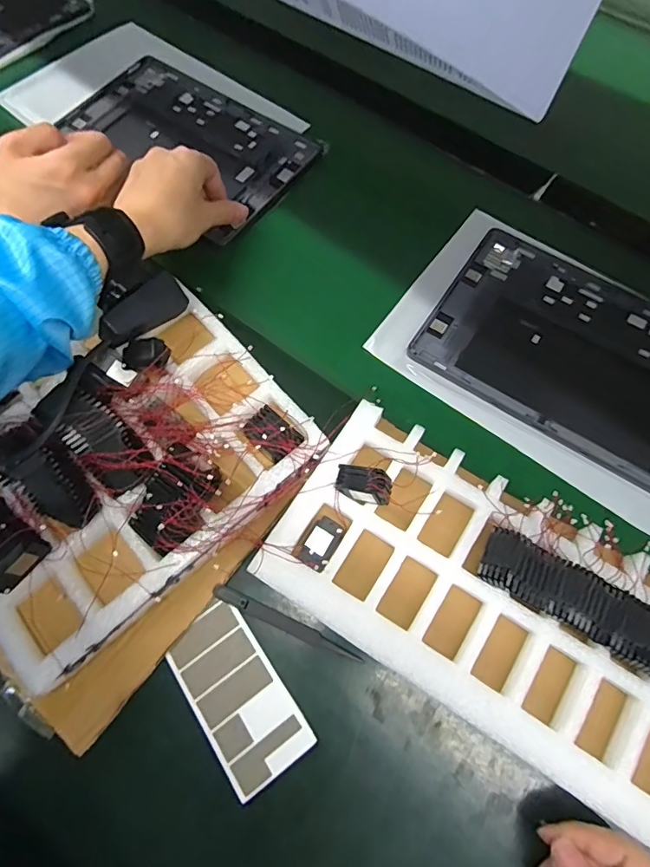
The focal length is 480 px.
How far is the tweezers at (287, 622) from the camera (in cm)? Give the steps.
Edge pixels: (213, 590), (360, 662)
Real size parallel to the image plane ≈ 11.4 cm
Size in pixels = √((360 − 213)² + (662 − 590)²) = 164 px
Distance from the camera = focal length × real size ÷ size in pixels = 480 × 11.4 ÷ 164 = 33.4 cm
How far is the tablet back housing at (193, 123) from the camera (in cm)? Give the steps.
Edge pixels: (96, 92), (288, 189)
Real size parallel to the image plane ≈ 22.9 cm
Size in pixels = √((288 − 96)² + (189 − 92)²) = 215 px
Distance from the camera = focal length × real size ÷ size in pixels = 480 × 22.9 ÷ 215 = 51.1 cm
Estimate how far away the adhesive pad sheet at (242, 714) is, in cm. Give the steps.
Edge pixels: (190, 625), (280, 774)
Real size parallel to the image plane ≈ 11.6 cm
Size in pixels = √((280 − 190)² + (774 − 625)²) = 174 px
Distance from the camera = focal length × real size ÷ size in pixels = 480 × 11.6 ÷ 174 = 32.0 cm
